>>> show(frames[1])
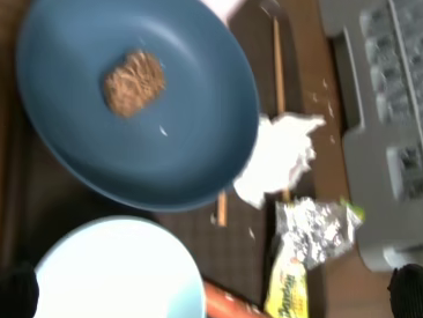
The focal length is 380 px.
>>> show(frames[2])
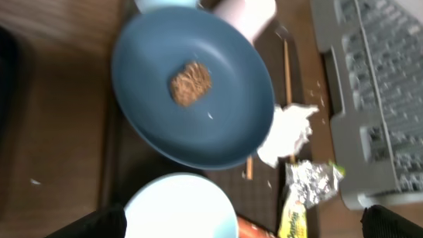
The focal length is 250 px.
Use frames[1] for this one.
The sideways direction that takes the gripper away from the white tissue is left.
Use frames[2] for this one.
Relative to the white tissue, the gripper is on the left.
